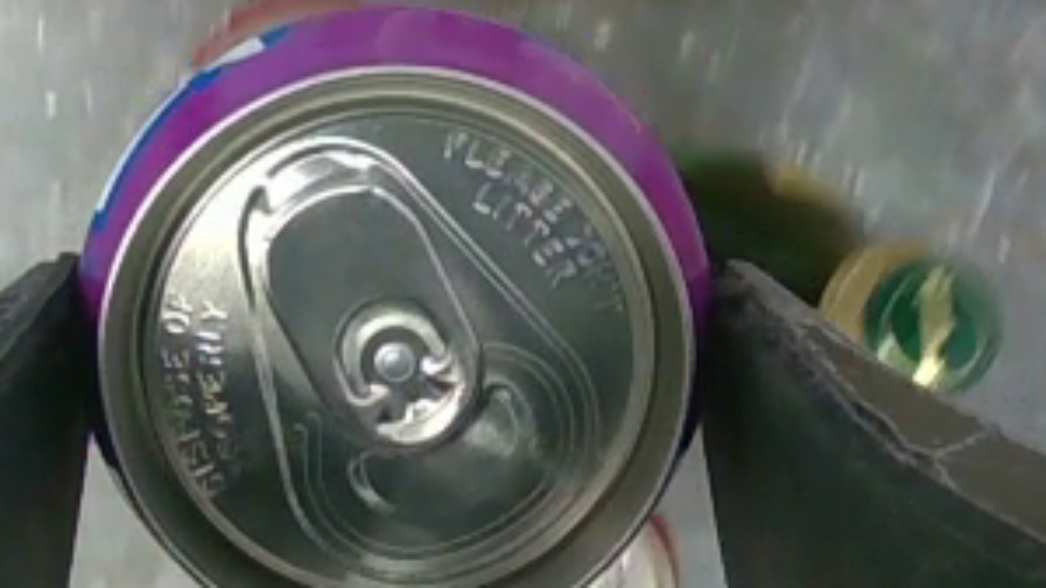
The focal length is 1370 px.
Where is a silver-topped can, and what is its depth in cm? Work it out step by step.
Pixel: (397, 274)
Edges: (99, 329), (694, 329)
Size in pixels = 694 - 99 = 595 px
Real size ≈ 5.4 cm
Distance from the camera = focal length * real size / size in pixels = 1370 * 5.4 / 595 = 12.4 cm
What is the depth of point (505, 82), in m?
0.121
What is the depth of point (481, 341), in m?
0.121
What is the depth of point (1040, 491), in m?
0.087
